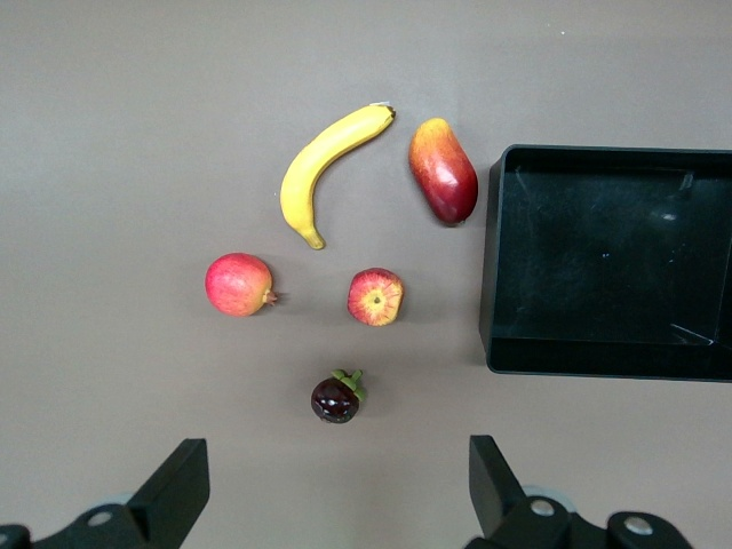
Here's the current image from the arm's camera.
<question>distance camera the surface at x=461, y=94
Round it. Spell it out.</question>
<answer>Fifty-two centimetres.</answer>
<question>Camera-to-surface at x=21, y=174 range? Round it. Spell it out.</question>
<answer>Fifty-six centimetres.</answer>
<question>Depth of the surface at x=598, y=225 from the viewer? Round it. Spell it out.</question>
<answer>Fifty-four centimetres.</answer>
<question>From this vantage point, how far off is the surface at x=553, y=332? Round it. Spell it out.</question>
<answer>Fifty-seven centimetres.</answer>
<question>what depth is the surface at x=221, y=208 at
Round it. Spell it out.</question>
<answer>Fifty-six centimetres.</answer>
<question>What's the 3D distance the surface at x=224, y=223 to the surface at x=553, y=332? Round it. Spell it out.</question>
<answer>Forty-four centimetres.</answer>
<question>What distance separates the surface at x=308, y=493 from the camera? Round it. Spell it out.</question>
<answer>Sixty-three centimetres.</answer>
